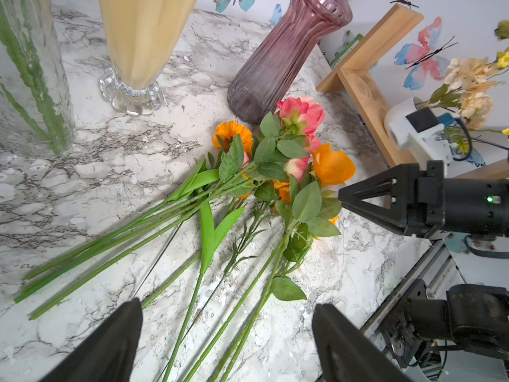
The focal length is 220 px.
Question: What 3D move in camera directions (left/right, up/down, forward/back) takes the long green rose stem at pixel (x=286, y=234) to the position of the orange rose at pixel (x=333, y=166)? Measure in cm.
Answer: right by 7.1, up by 10.0, back by 0.5

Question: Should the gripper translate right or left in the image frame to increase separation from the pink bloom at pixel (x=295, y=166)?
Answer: left

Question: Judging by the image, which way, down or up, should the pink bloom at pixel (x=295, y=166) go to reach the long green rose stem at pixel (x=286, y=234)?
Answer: down

